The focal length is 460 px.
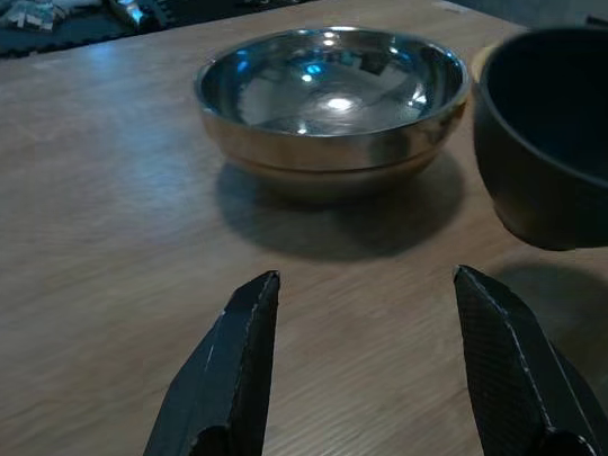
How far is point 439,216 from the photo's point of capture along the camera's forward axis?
0.283 m

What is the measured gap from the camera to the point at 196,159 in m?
0.346

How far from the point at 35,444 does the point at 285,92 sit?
251mm

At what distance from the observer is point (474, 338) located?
9.2 cm

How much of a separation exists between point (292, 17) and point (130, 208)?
0.417 m

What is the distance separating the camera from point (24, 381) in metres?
0.204

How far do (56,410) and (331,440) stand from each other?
11.4 centimetres

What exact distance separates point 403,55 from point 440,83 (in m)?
0.040

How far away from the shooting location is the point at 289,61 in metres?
0.335

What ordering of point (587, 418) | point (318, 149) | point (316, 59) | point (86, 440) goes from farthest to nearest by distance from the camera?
1. point (316, 59)
2. point (318, 149)
3. point (86, 440)
4. point (587, 418)

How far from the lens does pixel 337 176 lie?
0.813 ft

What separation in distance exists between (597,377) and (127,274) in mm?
234

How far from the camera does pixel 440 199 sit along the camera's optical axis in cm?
29.6

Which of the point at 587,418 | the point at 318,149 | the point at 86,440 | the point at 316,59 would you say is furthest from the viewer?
the point at 316,59

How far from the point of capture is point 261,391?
3.33 inches

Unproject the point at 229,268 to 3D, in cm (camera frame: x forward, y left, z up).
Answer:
(25.6, 4.1, -2.2)

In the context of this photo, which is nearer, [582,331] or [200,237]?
[582,331]

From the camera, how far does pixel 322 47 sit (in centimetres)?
33.4

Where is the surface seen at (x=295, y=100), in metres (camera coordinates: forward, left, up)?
(0.332, 0.006, 0.092)

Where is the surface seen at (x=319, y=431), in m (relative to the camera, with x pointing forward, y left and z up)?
(0.181, -0.006, -0.080)

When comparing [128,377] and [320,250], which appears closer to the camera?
[128,377]

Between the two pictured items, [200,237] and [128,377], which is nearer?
[128,377]

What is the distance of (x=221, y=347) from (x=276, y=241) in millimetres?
193
